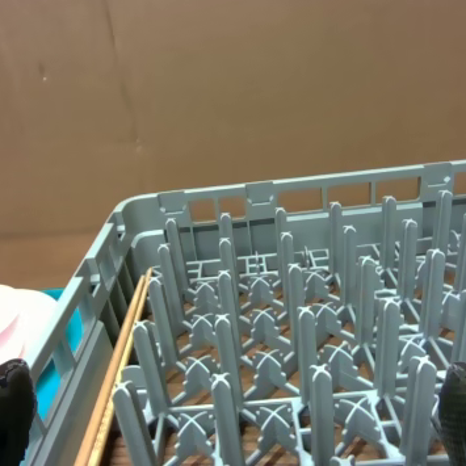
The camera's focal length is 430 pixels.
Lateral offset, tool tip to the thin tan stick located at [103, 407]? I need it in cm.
Roughly 9.3 centimeters to the left for the thin tan stick located at [103, 407].
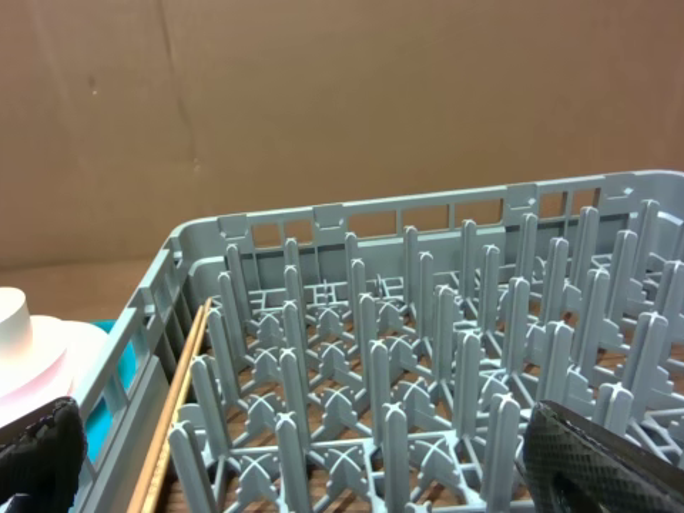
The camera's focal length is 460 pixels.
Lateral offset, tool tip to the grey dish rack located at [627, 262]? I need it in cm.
Roughly 26.4 centimeters to the right for the grey dish rack located at [627, 262].
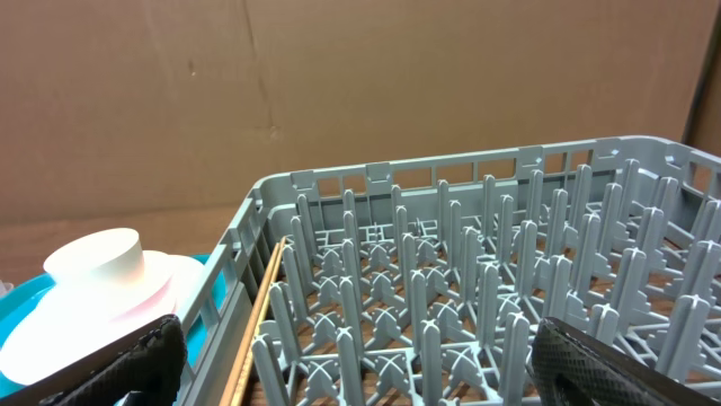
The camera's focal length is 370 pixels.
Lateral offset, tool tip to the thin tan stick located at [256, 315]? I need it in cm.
Roughly 9.5 centimeters to the left for the thin tan stick located at [256, 315].
